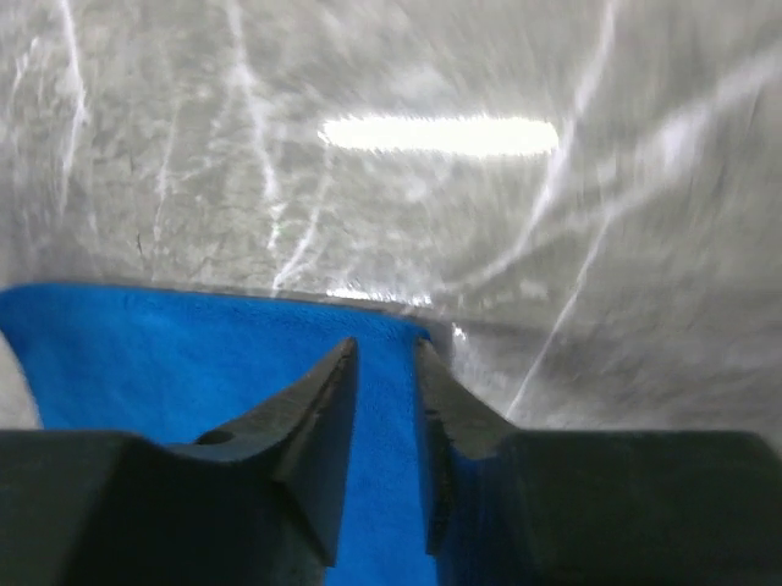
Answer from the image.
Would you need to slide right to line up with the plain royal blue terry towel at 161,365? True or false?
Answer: false
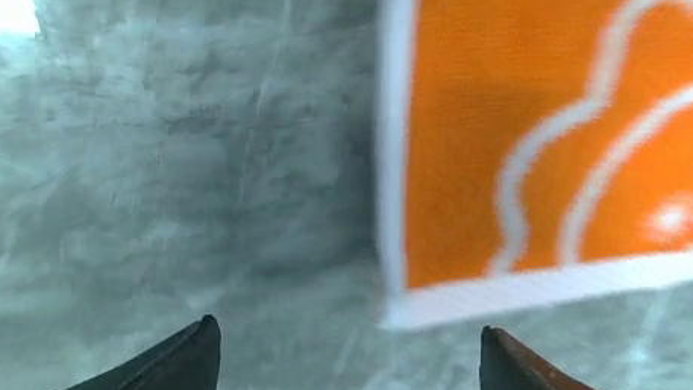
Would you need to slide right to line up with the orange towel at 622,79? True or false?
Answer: true
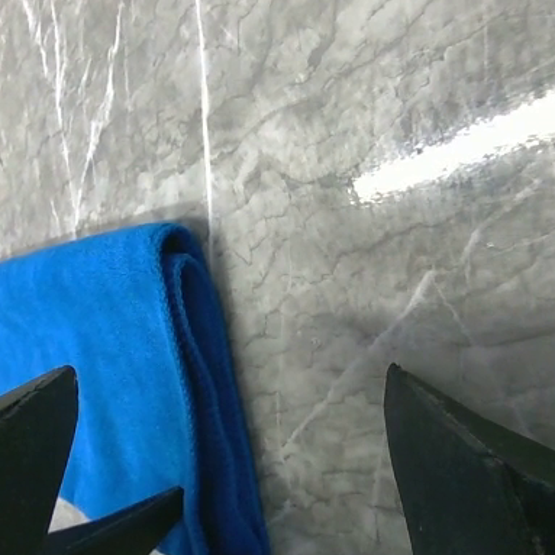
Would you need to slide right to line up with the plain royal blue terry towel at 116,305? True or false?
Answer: false
